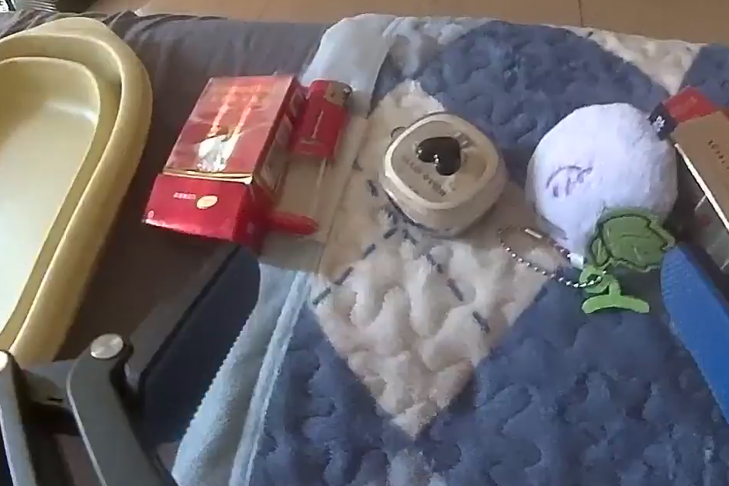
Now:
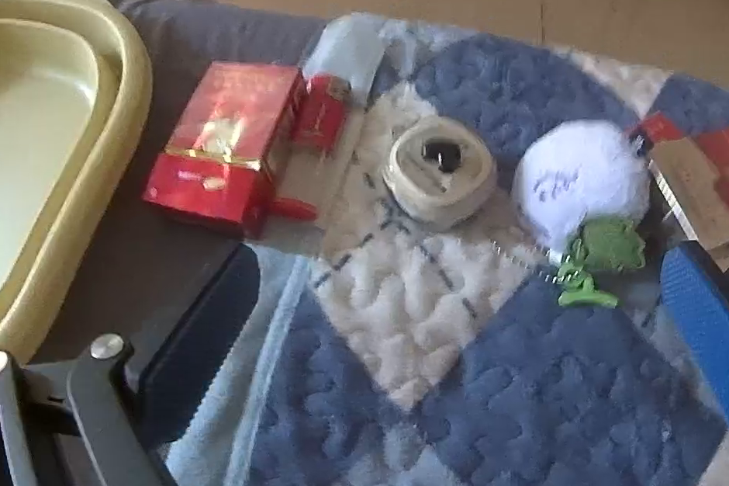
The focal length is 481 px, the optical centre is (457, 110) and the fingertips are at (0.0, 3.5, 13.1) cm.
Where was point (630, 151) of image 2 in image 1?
[651, 134]
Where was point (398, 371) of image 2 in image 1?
[403, 393]
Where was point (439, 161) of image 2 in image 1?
[436, 162]
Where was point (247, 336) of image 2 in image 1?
[245, 357]
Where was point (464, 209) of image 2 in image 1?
[470, 212]
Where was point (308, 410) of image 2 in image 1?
[307, 435]
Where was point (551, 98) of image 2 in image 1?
[571, 82]
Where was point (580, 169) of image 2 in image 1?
[595, 158]
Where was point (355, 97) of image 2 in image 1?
[356, 100]
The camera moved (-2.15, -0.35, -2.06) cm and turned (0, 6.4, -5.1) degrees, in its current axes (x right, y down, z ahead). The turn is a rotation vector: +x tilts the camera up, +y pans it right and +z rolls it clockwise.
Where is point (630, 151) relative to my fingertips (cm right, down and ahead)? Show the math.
Same point in image 1: (651, 134)
Lens distortion: small
Corrected for the turn = (651, 134) rotated by (0, -6.4, 5.1) degrees = (588, 147)
Disparity in x = 588 - 630 = -42 px
Pixels from centre = 588 - 457 = 131 px
Depth = (focal length * move right - pixels from centre * move ahead) / disparity = (481 * (-2.15) - 131 * (-2.06)) / (-42) = (-1034.15 - (-269.86)) / (-42) = -764.29 / (-42) = 18.2 cm
Right of the camera ~ 6.9 cm
Down from the camera ~ 1.6 cm
From the fingertips = (right, down, depth) - fingertips = (6.9, 1.6, 18.2) - (0.0, 3.5, 13.1) = (6.9, -1.9, 5.1) cm
Is that point where the fingertips would close? no
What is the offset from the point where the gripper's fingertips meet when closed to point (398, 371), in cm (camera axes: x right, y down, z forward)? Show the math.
Same point in image 1: (403, 393)
Lens distortion: large, but it mostly cancels out here
Corrected for the turn = (403, 393) rotated by (0, -6.4, 5.1) degrees = (322, 391)
Disparity in x = 322 - 398 = -76 px
Pixels from centre = 322 - 457 = -135 px
Depth = (focal length * move right - pixels from centre * move ahead) / disparity = (481 * (-2.15) - (-135) * (-2.06)) / (-76) = (-1034.15 - 278.1) / (-76) = -1312.25 / (-76) = 17.3 cm
Right of the camera ~ -2.4 cm
Down from the camera ~ 10.6 cm
From the fingertips = (right, down, depth) - fingertips = (-2.4, 10.6, 17.3) - (0.0, 3.5, 13.1) = (-2.4, 7.1, 4.2) cm
Is that point where the fingertips would close? no
